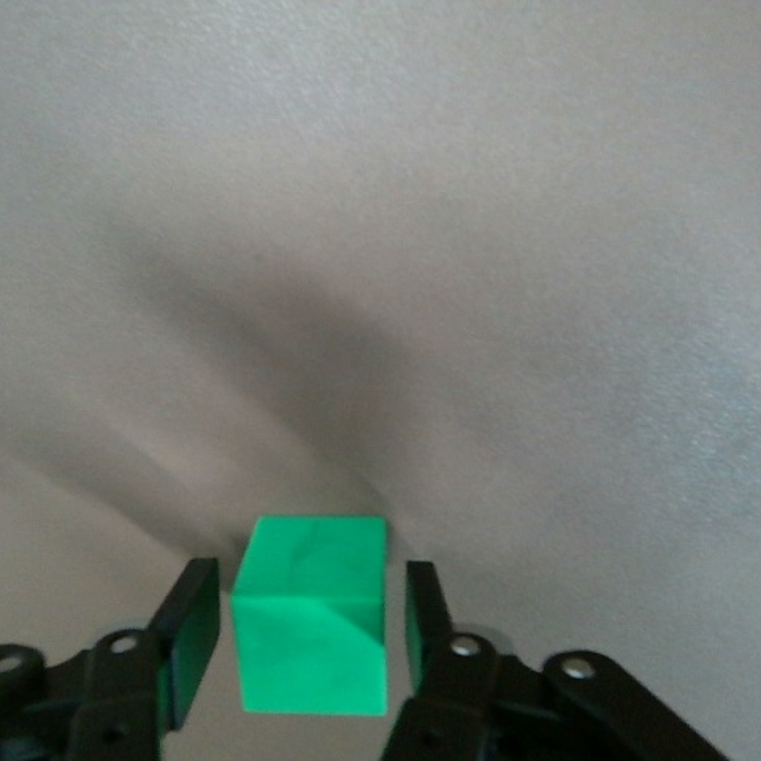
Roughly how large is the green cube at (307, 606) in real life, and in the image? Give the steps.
Physical size ≈ 4.5 cm
Endpoints: (307, 517), (309, 714)
Size in pixels = √((309 - 307)² + (714 - 517)²) = 197 px
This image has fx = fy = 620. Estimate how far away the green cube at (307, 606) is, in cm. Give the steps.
Depth = focal length × physical size / size in pixels = 620 × 4.5 / 197 = 14.2 cm
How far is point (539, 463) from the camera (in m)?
0.147
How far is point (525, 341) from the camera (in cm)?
13.8
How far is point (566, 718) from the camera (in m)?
0.101
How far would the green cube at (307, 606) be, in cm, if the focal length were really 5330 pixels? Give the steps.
Depth = focal length × physical size / size in pixels = 5330 × 4.5 / 197 = 121.8 cm
